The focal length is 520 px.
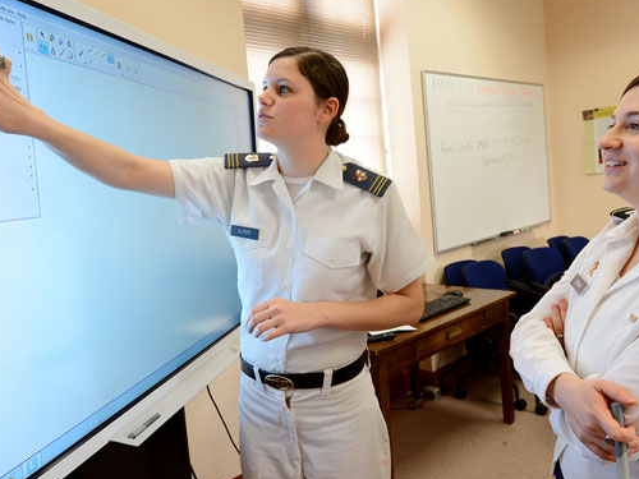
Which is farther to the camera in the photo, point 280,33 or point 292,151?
point 280,33

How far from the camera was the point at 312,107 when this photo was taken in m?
1.21

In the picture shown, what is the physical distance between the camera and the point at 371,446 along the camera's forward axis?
132 centimetres

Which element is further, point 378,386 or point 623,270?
point 378,386

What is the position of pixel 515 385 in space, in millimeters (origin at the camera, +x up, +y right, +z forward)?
(-983, 1322, 3474)

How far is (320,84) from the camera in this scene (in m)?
1.21

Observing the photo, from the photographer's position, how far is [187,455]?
1.49 meters

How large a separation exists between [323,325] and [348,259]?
18 centimetres

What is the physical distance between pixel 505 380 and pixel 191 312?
7.84 ft

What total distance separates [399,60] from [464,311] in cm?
180

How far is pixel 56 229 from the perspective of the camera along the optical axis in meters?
0.91

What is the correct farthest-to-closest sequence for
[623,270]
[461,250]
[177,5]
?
[461,250], [177,5], [623,270]

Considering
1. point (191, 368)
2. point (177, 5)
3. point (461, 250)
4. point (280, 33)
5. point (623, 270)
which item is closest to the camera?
point (623, 270)

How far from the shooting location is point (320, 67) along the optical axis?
1.22 m

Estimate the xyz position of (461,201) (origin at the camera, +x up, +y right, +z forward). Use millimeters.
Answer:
(285, 1062, 3863)

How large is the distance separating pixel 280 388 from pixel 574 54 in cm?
476

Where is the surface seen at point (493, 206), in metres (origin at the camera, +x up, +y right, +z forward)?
(0.27, 1.40, 4.15)

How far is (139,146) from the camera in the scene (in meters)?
1.21

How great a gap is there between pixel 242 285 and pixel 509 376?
2384 millimetres

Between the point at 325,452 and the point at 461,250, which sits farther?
the point at 461,250

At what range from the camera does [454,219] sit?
3.80m

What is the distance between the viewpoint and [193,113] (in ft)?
4.81

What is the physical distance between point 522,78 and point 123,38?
167 inches
